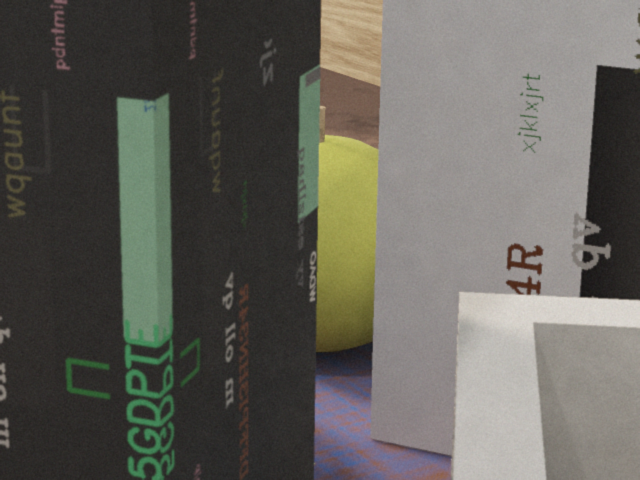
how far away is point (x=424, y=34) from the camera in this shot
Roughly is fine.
37 cm
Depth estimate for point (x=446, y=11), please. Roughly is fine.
37 cm
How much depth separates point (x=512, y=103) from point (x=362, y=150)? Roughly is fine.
8 cm
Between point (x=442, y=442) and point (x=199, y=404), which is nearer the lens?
point (x=199, y=404)
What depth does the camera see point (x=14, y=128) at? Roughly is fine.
24 cm
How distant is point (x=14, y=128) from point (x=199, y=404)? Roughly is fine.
6 cm
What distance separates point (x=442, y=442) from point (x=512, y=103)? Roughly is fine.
9 cm
